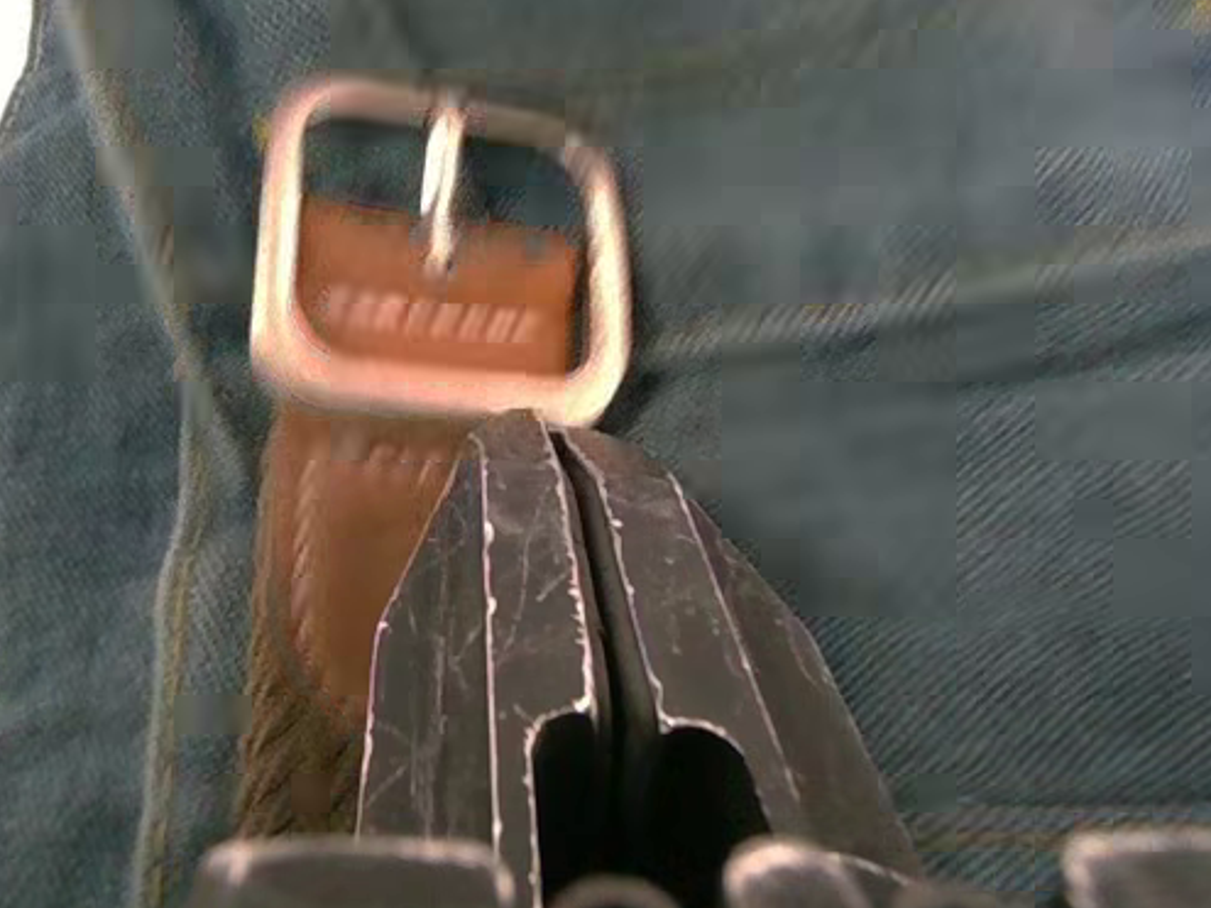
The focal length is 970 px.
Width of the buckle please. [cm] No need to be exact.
4 cm
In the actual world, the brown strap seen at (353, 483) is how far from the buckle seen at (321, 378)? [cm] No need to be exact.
1 cm
